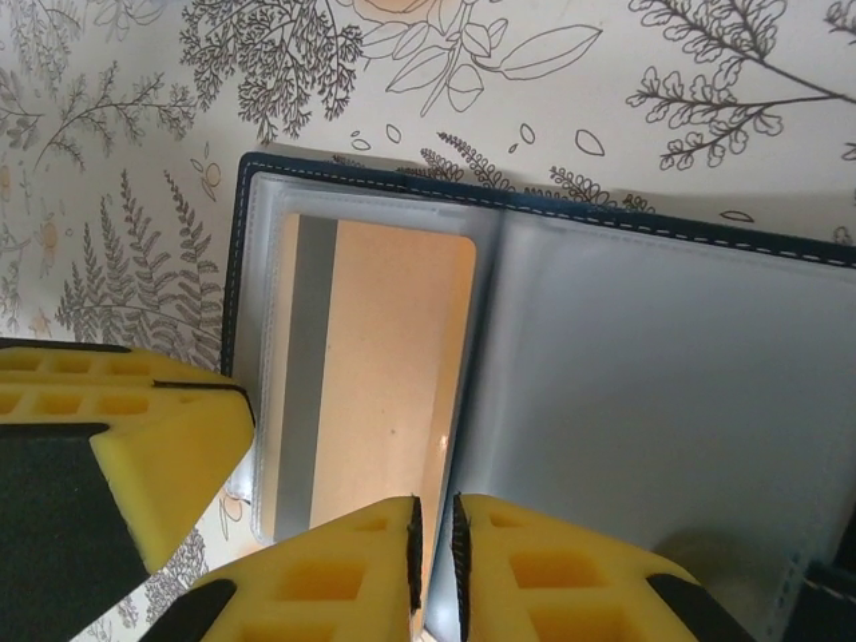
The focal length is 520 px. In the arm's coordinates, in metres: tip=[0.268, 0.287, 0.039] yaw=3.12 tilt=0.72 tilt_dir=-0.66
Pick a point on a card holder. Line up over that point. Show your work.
Card holder: pixel (656, 368)
Where the gripper would land: (478, 495)
Offset right in the image: about 0.032 m
Offset up in the image: about 0.027 m
Image right, in the arm's axes = (cos(yaw), sin(yaw)) = (cos(3.12), sin(3.12)) = (-1.000, 0.022)
Image up, in the arm's axes = (-sin(yaw), cos(yaw)) = (-0.022, -1.000)
Move = offset right * image right + offset up * image up = 0.032 * (-1.000, 0.022) + 0.027 * (-0.022, -1.000) = (-0.033, -0.026) m
Goal = tip + move = (0.268, 0.287) + (-0.033, -0.026) = (0.235, 0.261) m
Distance to move = sqrt((-0.033)^2 + (-0.026)^2) = 0.042 m
Lined up before the move (within 0.02 m)? 0.042 >= 0.02, so no
